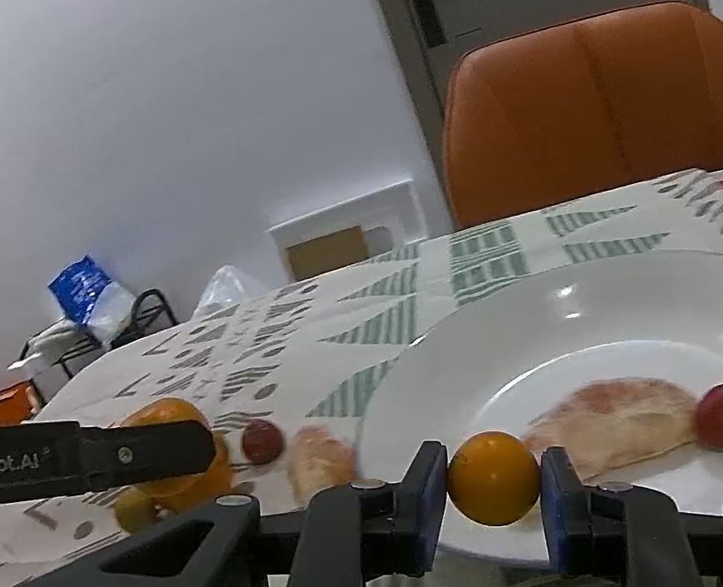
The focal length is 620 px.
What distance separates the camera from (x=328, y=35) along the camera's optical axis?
166.1cm

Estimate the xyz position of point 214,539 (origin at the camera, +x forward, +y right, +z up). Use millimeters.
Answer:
(79, -21, -33)

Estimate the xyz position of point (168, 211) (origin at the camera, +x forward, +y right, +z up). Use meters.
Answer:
(1.957, -0.638, 0.262)

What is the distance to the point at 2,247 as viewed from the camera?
212.4 cm

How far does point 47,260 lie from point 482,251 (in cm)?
206.3

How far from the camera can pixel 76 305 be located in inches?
75.65

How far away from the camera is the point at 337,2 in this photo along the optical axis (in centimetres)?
161.9

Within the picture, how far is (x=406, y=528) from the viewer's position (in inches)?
3.66

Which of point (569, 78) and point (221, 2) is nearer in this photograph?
point (569, 78)

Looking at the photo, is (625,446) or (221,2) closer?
(625,446)

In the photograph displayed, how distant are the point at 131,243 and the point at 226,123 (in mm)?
546

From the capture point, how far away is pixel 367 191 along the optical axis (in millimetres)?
1819

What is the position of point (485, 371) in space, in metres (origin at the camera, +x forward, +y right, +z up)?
(0.311, 0.063, -0.040)

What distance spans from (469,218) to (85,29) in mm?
1670

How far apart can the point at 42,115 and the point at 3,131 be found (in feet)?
0.665

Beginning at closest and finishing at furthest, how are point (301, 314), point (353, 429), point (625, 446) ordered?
1. point (625, 446)
2. point (353, 429)
3. point (301, 314)

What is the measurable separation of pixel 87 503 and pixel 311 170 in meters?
1.536

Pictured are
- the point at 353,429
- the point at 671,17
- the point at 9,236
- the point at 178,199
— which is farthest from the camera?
the point at 9,236

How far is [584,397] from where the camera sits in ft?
0.795

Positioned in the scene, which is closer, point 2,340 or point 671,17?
point 671,17

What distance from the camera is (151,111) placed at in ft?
6.024

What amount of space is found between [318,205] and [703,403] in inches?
67.09

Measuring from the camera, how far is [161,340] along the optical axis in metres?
0.644
